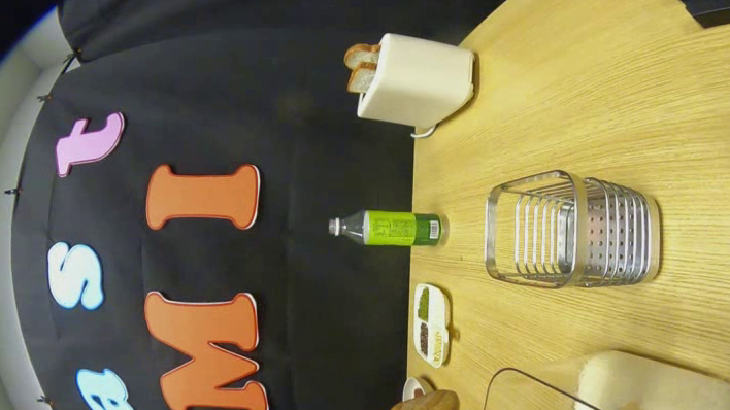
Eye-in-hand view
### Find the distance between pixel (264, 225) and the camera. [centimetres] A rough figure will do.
It's about 76 centimeters away.

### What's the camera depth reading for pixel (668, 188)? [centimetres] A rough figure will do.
I'd say 16 centimeters.

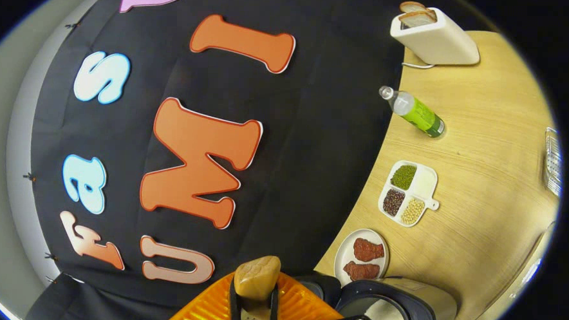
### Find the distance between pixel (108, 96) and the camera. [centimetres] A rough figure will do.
It's about 43 centimeters away.

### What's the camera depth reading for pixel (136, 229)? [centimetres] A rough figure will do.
I'd say 54 centimeters.

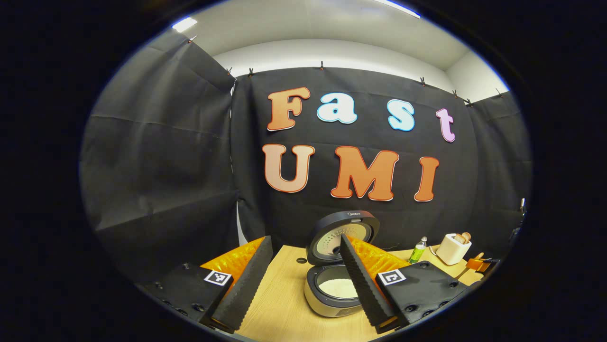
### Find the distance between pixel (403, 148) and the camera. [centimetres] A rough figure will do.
It's about 74 centimeters away.

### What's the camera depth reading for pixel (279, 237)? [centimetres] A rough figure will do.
I'd say 103 centimeters.

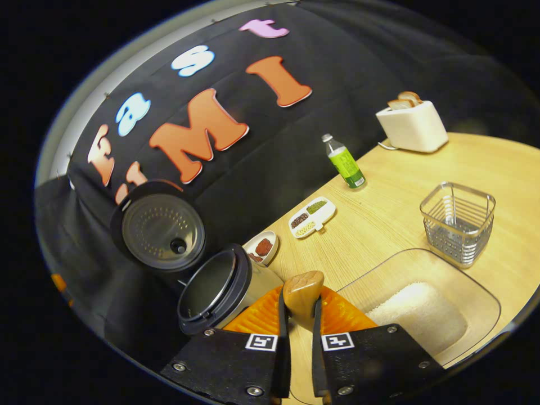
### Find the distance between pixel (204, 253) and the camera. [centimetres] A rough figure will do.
It's about 40 centimeters away.

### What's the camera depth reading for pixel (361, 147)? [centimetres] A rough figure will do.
I'd say 69 centimeters.

